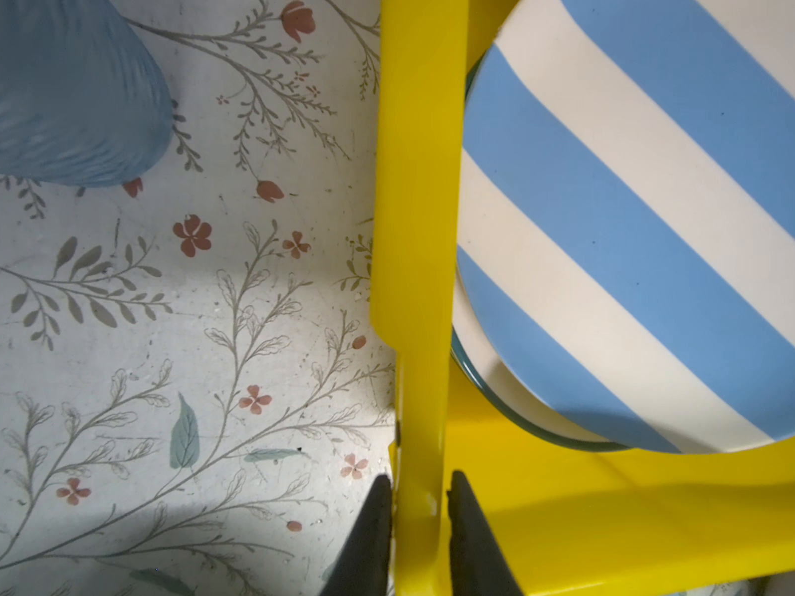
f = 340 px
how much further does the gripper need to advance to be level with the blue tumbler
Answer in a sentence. I'd say 4.5 cm.
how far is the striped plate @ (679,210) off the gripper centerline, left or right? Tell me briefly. About 10.2 cm right.
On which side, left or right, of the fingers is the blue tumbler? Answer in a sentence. I'd say left.
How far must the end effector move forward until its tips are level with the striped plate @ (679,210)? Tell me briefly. 6.7 cm in the pointing direction.
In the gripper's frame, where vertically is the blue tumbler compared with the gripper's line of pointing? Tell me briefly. 9.1 cm up in the tool frame.
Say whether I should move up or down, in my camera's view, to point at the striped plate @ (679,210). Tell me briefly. Up, in the image.
